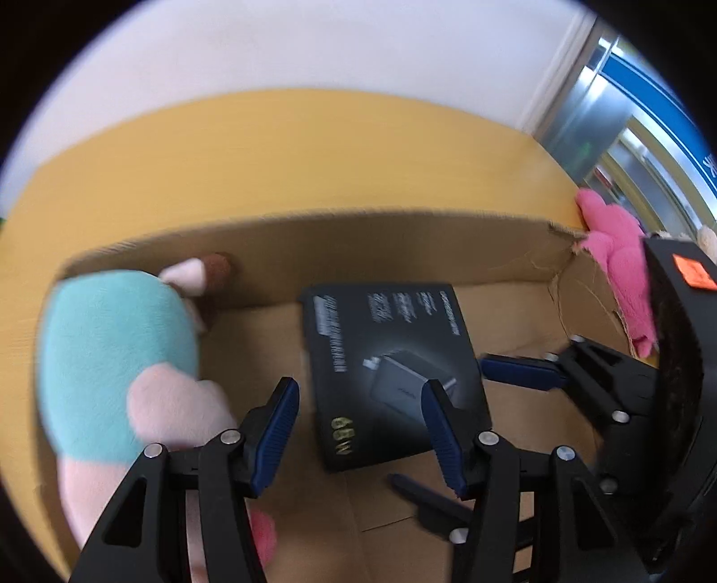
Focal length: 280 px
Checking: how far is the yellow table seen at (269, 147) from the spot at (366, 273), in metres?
0.232m
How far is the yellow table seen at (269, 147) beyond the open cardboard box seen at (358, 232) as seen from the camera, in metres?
0.123m
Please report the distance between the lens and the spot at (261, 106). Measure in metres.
0.342m
